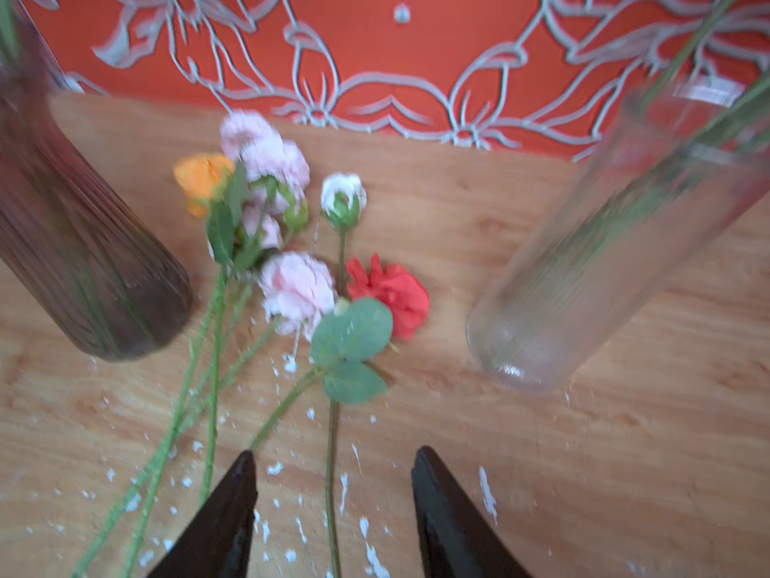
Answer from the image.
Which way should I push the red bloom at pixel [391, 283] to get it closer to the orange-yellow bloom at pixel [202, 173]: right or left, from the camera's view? Left.
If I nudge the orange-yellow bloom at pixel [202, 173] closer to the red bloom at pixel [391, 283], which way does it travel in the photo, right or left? Right.
